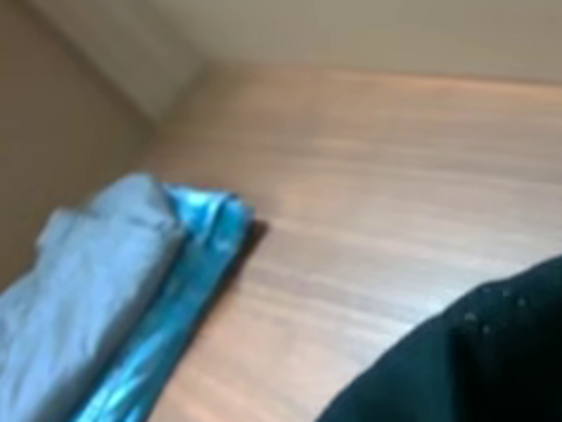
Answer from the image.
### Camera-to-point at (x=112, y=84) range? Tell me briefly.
It's roughly 1.015 metres from the lens.

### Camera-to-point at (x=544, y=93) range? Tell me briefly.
It's roughly 0.625 metres from the lens.

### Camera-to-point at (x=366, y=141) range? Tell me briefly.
It's roughly 0.750 metres from the lens.

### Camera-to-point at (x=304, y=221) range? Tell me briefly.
It's roughly 0.736 metres from the lens.

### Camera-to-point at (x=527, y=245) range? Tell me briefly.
It's roughly 0.547 metres from the lens.

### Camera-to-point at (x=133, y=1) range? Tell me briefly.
It's roughly 0.965 metres from the lens.

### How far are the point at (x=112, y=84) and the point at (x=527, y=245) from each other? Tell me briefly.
Estimated: 0.632 metres.

